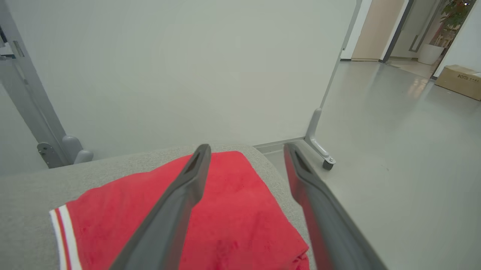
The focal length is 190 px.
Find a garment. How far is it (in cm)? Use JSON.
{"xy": [232, 210], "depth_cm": 20.1}
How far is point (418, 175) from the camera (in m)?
0.876
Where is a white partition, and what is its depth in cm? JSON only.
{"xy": [188, 68], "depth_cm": 51.7}
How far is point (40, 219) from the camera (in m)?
0.196
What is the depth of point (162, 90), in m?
0.525
